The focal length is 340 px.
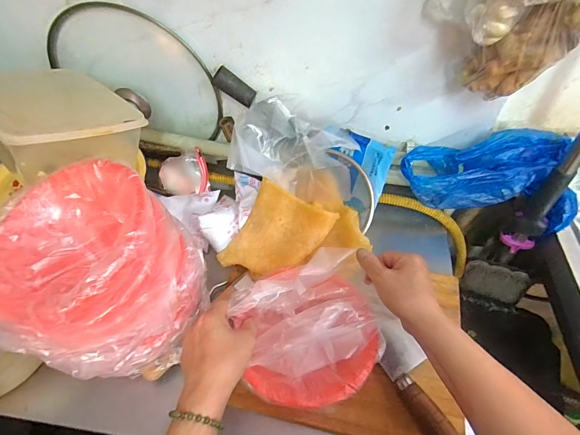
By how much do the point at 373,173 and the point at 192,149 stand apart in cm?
31.3

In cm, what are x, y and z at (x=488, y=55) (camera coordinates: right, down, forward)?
(25.5, -20.8, 43.9)

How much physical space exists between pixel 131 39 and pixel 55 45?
0.12 m

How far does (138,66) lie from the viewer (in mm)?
593

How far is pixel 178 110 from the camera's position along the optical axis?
648 mm

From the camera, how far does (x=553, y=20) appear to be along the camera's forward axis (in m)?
0.39

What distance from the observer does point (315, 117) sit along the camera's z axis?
60.0cm

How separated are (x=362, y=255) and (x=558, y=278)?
0.36 metres

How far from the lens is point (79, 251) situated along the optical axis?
357 mm

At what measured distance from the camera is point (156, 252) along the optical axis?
357 mm

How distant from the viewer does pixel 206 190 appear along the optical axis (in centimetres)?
63.3

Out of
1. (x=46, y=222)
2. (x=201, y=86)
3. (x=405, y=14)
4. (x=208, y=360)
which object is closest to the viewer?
(x=208, y=360)

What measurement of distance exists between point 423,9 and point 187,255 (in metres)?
0.45

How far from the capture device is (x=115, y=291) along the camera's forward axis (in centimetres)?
31.8

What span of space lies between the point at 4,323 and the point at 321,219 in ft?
1.23

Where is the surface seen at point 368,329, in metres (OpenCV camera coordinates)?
(0.099, 0.142, 0.425)

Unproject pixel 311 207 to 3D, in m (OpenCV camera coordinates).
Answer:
(0.033, -0.015, 0.525)

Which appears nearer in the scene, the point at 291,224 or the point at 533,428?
the point at 533,428

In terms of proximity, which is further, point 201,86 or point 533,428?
point 201,86

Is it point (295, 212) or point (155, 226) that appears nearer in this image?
point (155, 226)

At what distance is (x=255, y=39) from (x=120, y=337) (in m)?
0.45

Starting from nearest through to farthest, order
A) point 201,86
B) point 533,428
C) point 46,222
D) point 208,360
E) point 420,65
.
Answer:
1. point 533,428
2. point 208,360
3. point 46,222
4. point 420,65
5. point 201,86

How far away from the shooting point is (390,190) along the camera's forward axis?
61.6 cm
